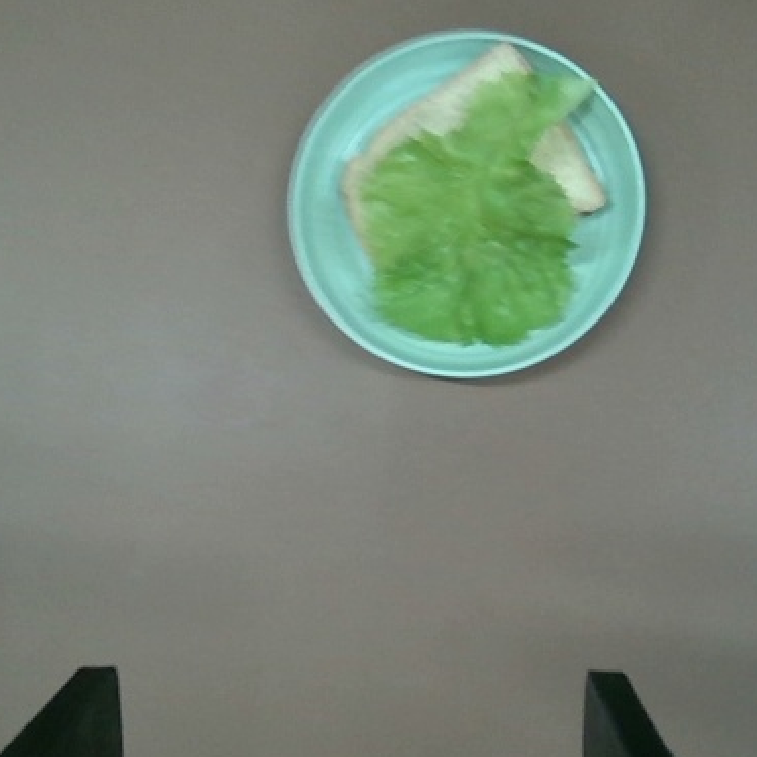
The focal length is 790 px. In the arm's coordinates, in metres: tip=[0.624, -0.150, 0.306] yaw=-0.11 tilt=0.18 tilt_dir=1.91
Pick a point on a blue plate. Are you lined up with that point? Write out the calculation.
Blue plate: at (391, 80)
Where the gripper would land: (427, 564)
Offset right in the image ≈ -0.013 m
Offset up in the image ≈ 0.285 m
Image right, in the arm's axes = (cos(yaw), sin(yaw)) = (cos(-0.11), sin(-0.11)) = (0.994, -0.110)
Image up, in the arm's axes = (-sin(yaw), cos(yaw)) = (0.110, 0.994)
Move = offset right * image right + offset up * image up = -0.013 * (0.994, -0.110) + 0.285 * (0.110, 0.994) = (0.018, 0.285) m
Target = tip + move = (0.624, -0.150) + (0.018, 0.285) = (0.642, 0.135) m
Distance to move = sqrt(0.018^2 + 0.285^2) = 0.286 m
Lined up (within 0.02 m)? 0.286 >= 0.02, so no
